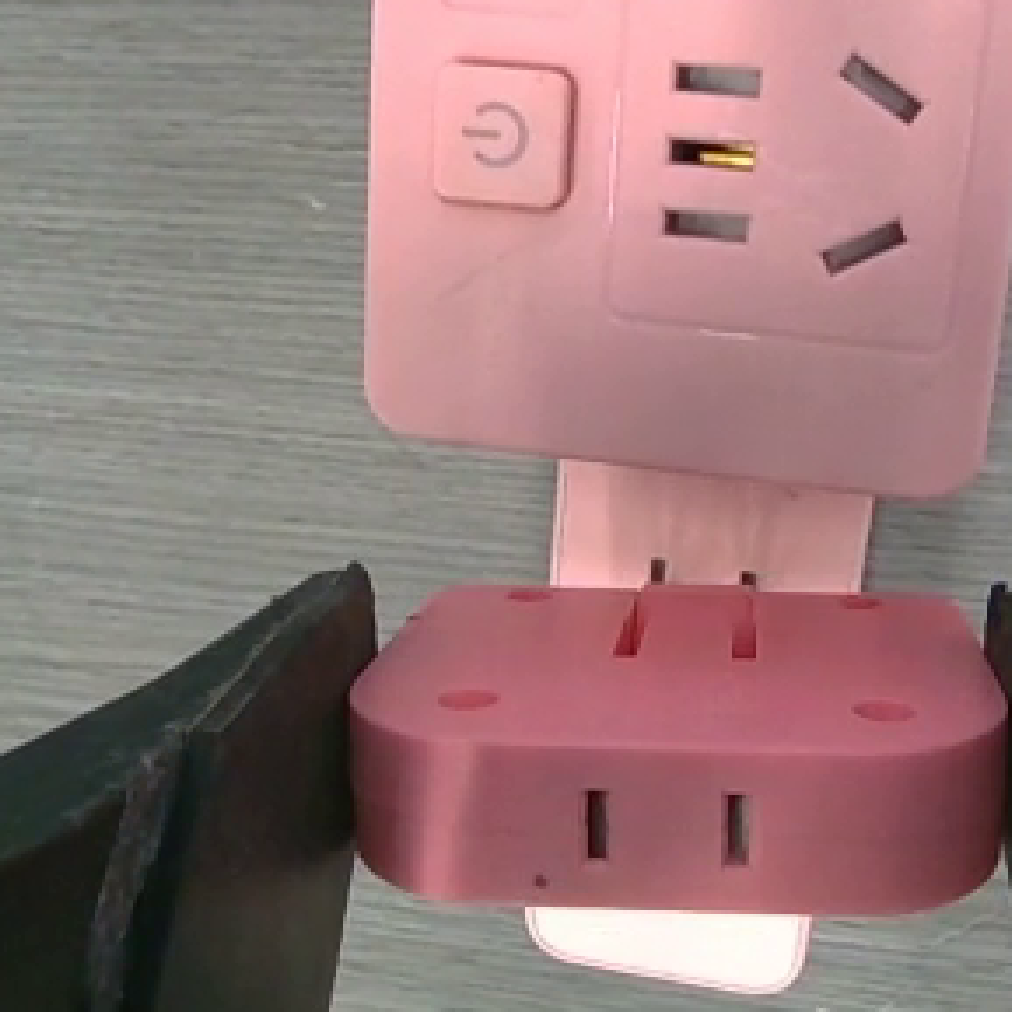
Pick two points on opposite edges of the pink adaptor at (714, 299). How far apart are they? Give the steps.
Actual size ≈ 5.8 cm
Opposite edges: (370, 288), (1004, 309)
Apparent size = √((1004 − 370)² + (309 − 288)²) = 634 px
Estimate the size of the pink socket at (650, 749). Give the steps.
Actual size ≈ 5.7 cm
Opposite edges: (355, 749), (1003, 749)
Apparent size = 1003 − 355 = 648 px
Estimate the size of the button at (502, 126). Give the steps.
Actual size ≈ 1.2 cm
Opposite edges: (499, 203), (506, 63)
Apparent size = √((506 − 499)² + (203 − 63)²) = 140 px
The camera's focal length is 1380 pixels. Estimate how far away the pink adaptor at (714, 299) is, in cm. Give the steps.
Depth = focal length × actual size ÷ apparent size = 1380 × 5.8 ÷ 634 = 12.6 cm
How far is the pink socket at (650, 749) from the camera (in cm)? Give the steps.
Depth = focal length × actual size ÷ apparent size = 1380 × 5.7 ÷ 648 = 12.1 cm
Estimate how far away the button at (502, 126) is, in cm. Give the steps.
Depth = focal length × actual size ÷ apparent size = 1380 × 1.2 ÷ 140 = 11.8 cm
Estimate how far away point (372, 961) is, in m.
0.249
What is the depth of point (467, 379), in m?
0.128
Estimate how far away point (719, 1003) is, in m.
0.241
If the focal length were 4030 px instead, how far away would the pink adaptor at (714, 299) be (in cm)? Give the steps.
Depth = focal length × actual size ÷ apparent size = 4030 × 5.8 ÷ 634 = 36.9 cm
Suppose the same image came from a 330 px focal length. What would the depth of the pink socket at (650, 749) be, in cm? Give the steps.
Depth = focal length × actual size ÷ apparent size = 330 × 5.7 ÷ 648 = 2.9 cm
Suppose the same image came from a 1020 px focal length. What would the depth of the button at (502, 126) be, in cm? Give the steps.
Depth = focal length × actual size ÷ apparent size = 1020 × 1.2 ÷ 140 = 8.7 cm
